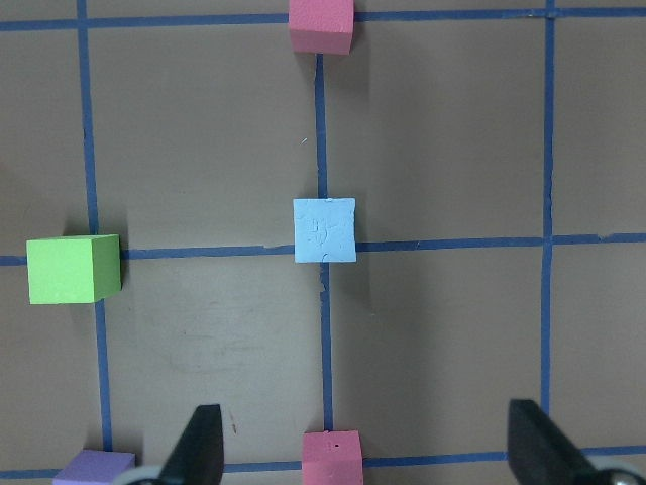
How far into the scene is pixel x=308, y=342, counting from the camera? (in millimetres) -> 503 mm.
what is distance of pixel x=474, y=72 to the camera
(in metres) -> 0.487 m.
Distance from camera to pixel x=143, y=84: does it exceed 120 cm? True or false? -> False.
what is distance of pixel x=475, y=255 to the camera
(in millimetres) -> 501 mm.
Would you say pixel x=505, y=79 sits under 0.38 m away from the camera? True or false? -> False.
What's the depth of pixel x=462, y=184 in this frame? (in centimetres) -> 49.5 cm.
